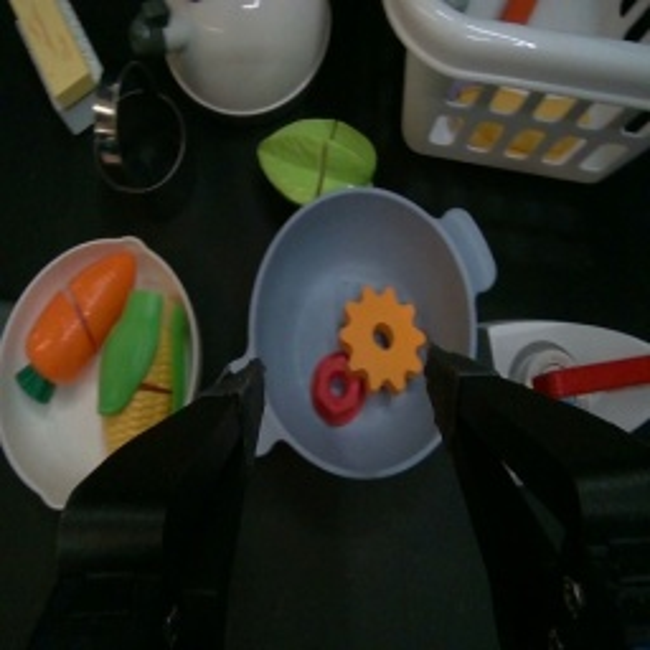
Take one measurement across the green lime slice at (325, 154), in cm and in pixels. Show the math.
Actual span ~ 6.4 cm
Opposite edges: (264, 173), (369, 142)
Apparent span = sqrt((369 - 264)**2 + (173 - 142)**2) = 109 px
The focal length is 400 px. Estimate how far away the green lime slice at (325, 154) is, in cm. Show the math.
Distance = focal length * actual span / apparent span = 400 * 6.4 / 109 = 23.5 cm
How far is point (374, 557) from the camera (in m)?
0.235
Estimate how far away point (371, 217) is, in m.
0.221
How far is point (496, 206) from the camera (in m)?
0.273
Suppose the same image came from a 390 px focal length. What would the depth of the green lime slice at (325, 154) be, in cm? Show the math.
Distance = focal length * actual span / apparent span = 390 * 6.4 / 109 = 22.9 cm
